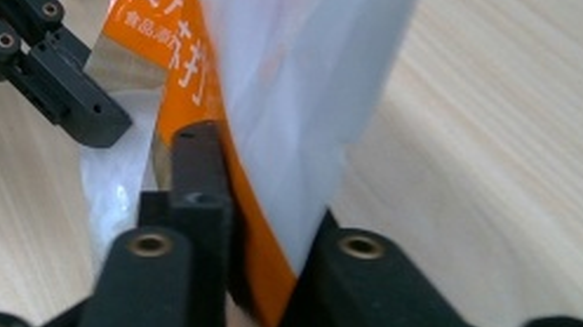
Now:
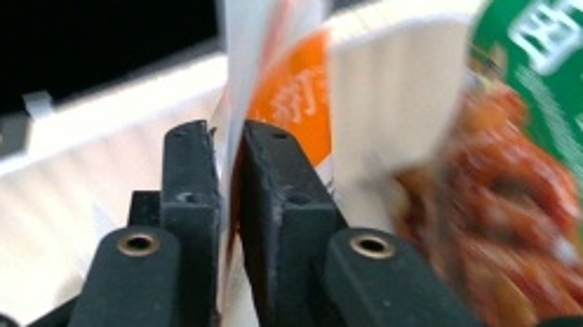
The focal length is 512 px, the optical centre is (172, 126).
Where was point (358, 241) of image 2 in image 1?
on the gripper
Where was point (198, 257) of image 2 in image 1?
on the gripper
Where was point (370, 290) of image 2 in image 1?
on the gripper
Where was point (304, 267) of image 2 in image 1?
on the gripper
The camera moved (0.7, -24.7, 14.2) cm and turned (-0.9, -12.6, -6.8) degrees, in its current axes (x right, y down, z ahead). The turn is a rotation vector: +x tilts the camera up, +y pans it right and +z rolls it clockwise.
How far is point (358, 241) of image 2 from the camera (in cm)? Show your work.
Match in image 1: it moves with the camera, so can't triangulate
Depth ≈ 7.0 cm
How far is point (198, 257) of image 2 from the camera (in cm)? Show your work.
Match in image 1: it moves with the camera, so can't triangulate
Depth ≈ 7.8 cm
